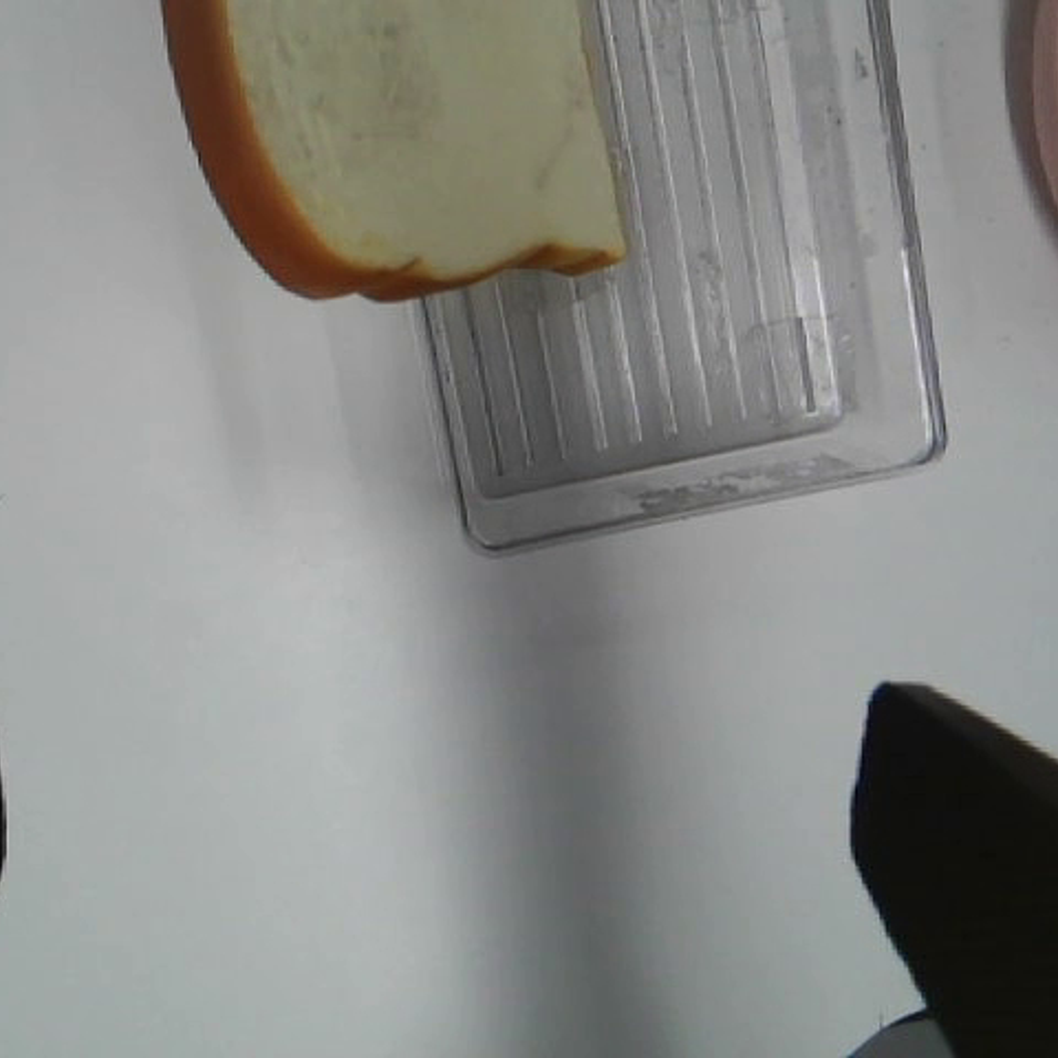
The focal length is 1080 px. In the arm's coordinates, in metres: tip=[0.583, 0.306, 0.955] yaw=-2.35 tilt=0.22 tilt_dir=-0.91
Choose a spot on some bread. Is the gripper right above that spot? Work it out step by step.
Bread: at (400, 148)
Spot straight below the gripper: (393, 482)
Error right in the image ~ -0.001 m
Error up in the image ~ 0.089 m
Image right, in the arm's axes = (cos(yaw), sin(yaw)) = (cos(-2.35), sin(-2.35)) = (-0.703, -0.711)
Image up, in the arm's axes = (-sin(yaw), cos(yaw)) = (0.711, -0.703)
Move = error right * image right + error up * image up = -0.001 * (-0.703, -0.711) + 0.089 * (0.711, -0.703) = (0.064, -0.062) m
Goal = tip + move = (0.583, 0.306) + (0.064, -0.062) = (0.647, 0.244) m
Distance to move = sqrt(0.064**2 + (-0.062)**2) = 0.089 m
Lined up (within 0.02 m)? 0.089 >= 0.02, so no
